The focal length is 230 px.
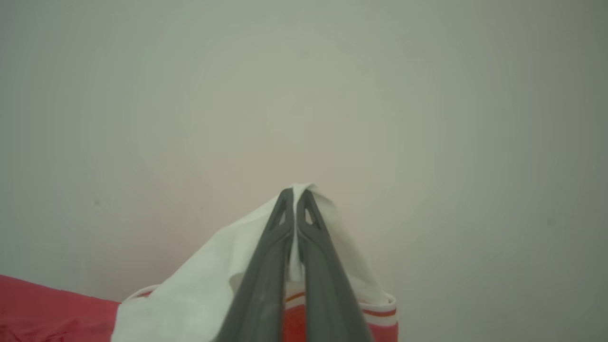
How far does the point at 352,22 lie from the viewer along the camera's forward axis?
300mm

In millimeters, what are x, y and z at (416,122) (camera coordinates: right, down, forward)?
(153, -92, 316)

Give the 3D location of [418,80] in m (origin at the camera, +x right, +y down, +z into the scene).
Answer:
(0.150, -0.144, 0.304)

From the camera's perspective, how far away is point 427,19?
286mm

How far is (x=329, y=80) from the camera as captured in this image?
326 mm

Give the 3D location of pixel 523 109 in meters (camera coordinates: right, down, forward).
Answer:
(0.279, -0.102, 0.286)

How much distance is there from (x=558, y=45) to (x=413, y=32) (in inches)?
6.37

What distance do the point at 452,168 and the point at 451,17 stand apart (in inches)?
7.52

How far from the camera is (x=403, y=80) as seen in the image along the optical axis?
0.309 meters

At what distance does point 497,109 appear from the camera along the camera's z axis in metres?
0.291

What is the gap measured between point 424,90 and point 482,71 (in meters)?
0.074

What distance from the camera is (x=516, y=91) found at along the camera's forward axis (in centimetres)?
28.4

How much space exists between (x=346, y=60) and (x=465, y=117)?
17.5 cm

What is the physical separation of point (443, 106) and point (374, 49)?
0.119 meters

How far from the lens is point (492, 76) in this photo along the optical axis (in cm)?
28.7

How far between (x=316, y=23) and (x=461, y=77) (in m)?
0.203

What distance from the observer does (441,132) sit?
308 mm

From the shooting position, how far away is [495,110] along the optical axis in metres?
0.292
